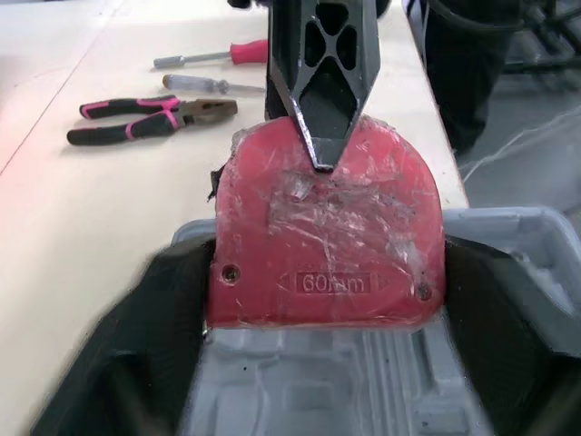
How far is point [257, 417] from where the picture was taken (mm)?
173

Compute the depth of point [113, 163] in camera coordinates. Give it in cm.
30.4

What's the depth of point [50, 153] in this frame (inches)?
12.6

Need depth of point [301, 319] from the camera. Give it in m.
0.083

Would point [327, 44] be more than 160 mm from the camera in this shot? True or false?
False.

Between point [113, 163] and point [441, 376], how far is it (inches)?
11.5

